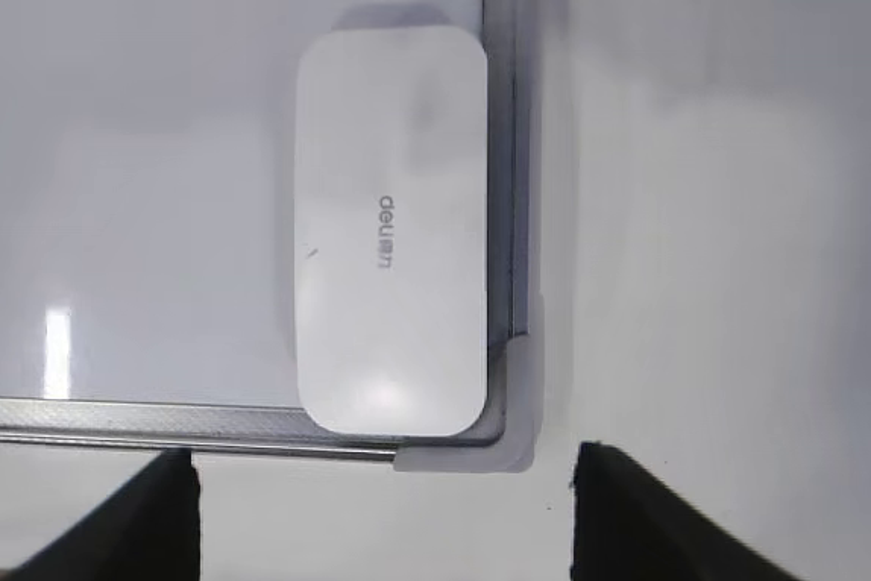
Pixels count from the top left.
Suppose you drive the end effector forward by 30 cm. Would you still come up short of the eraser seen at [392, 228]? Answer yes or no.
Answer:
no
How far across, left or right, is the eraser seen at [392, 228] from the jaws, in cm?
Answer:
right 0.6 cm
